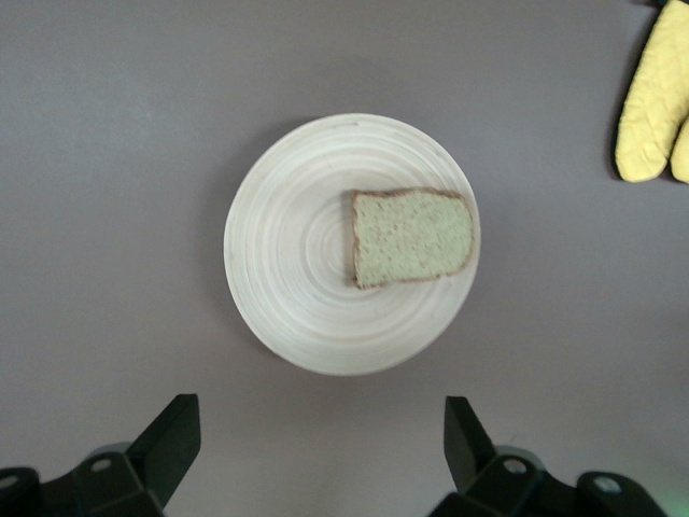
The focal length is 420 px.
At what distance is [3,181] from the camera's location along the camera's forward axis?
0.403 metres

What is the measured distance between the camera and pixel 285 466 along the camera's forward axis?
55.9 centimetres

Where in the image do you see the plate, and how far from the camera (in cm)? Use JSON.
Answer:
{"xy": [290, 248], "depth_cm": 47.8}

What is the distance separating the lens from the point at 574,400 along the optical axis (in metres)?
0.671

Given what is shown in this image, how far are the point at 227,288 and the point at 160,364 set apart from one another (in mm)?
118

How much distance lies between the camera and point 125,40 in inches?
15.88

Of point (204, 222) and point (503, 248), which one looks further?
point (503, 248)

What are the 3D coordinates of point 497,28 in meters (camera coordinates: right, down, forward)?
(0.180, -0.282, 0.498)

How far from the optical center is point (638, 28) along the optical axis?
546 mm

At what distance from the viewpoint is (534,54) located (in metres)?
0.518

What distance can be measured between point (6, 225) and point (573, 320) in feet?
2.391

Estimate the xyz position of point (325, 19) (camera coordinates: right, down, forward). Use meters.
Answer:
(-0.024, -0.262, 0.447)

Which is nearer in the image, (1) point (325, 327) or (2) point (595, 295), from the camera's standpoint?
(1) point (325, 327)

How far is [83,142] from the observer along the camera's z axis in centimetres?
41.3

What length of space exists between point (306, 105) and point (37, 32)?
257 mm

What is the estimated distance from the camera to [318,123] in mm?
427

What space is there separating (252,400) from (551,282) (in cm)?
44.9

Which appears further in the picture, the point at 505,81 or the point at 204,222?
the point at 505,81
